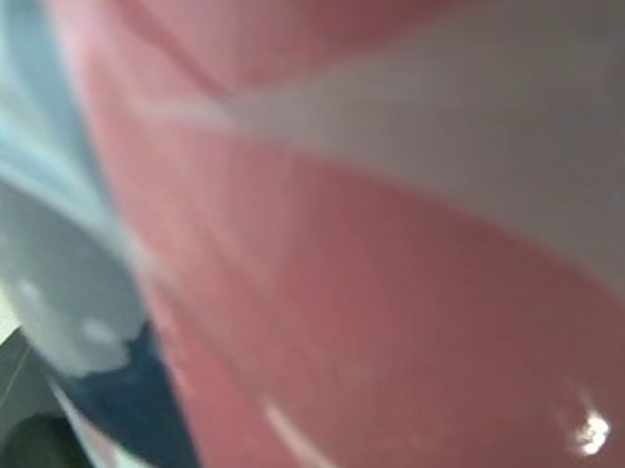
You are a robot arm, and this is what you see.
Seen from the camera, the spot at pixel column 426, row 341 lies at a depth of 49 millimetres.
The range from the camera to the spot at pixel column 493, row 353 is 49 millimetres.
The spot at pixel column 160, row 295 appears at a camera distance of 52 millimetres.
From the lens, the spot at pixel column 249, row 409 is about 51 millimetres away.
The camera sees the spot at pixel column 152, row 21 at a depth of 46 millimetres.
